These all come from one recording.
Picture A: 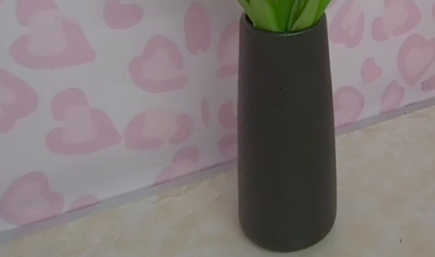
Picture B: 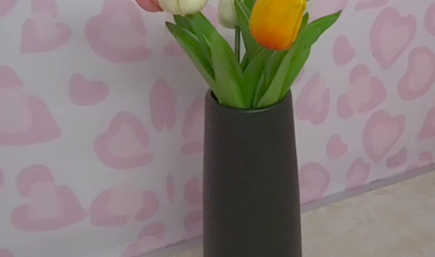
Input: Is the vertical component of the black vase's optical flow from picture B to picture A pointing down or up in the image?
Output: Up.
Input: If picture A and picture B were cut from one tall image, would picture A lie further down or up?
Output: Down.
